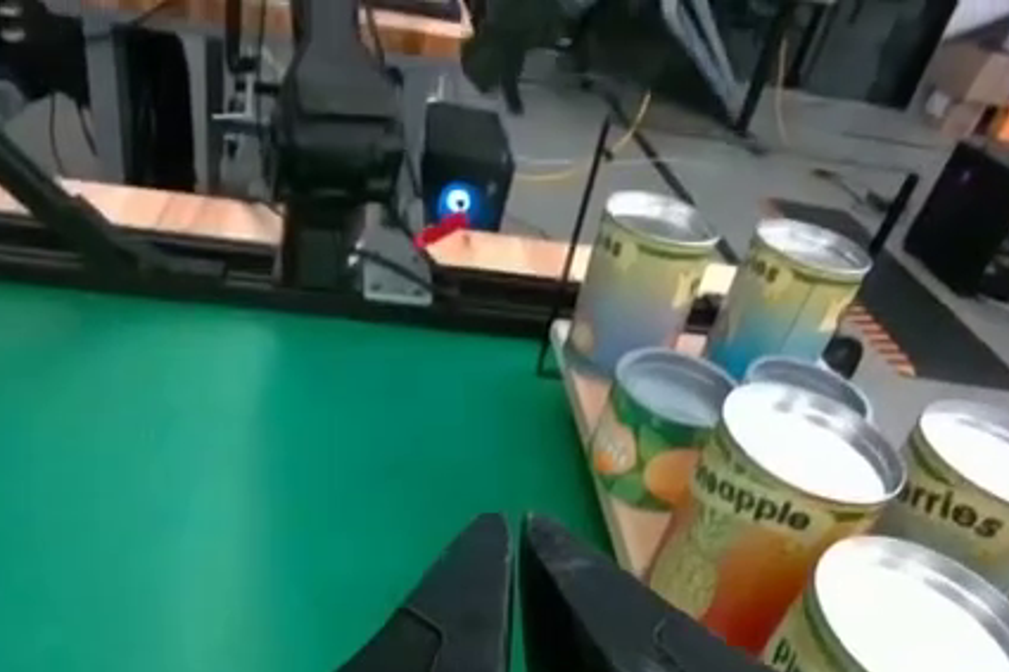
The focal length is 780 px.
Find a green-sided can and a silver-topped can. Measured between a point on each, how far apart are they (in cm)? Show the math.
Green-sided can: pixel (668, 392), depth ≈ 37.7 cm
Silver-topped can: pixel (654, 248), depth ≈ 41.4 cm
Gap across the image ≈ 7.9 cm
Depth gap = 41.4 - 37.7 = 3.7 cm
Total distance = √(gap across the image² + depth gap²) = √(7.9² + 3.7²) = 8.7 cm
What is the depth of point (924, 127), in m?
4.324
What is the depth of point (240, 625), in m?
0.343
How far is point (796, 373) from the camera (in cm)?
39.5
